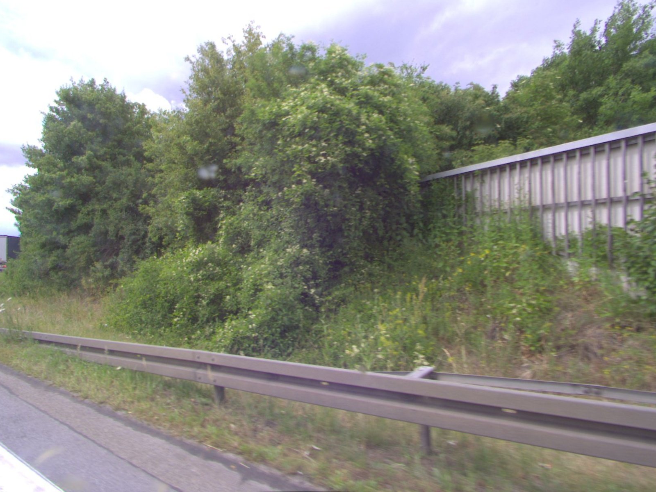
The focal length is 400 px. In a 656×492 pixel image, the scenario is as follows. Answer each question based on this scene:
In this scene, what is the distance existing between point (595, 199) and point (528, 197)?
38.9 inches

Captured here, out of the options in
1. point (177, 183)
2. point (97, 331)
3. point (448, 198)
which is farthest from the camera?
point (177, 183)

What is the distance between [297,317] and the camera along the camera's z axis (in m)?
6.92

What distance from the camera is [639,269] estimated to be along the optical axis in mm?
4982

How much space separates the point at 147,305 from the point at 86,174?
8.80m

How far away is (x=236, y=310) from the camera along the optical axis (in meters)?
8.67

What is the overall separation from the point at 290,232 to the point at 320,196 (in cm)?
169

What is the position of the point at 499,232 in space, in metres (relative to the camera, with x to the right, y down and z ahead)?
(3.04, -0.23, 7.34)

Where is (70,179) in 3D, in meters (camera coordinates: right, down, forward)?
(-9.77, -2.43, 14.78)

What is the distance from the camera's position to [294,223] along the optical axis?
818 cm

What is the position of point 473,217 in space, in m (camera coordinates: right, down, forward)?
(2.78, -0.51, 7.90)

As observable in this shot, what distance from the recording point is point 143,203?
15.2 m

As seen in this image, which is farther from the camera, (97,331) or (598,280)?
(97,331)

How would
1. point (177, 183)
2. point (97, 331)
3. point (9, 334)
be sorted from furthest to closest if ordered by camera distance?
1. point (177, 183)
2. point (97, 331)
3. point (9, 334)

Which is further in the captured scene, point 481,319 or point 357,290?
point 357,290

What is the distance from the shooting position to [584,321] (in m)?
5.59

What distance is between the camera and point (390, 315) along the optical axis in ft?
21.3

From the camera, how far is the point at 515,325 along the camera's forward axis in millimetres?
5775

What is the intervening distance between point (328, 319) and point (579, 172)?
4.63 meters

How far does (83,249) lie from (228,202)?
7.49 metres

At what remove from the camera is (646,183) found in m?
5.68

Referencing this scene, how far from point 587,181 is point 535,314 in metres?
2.18
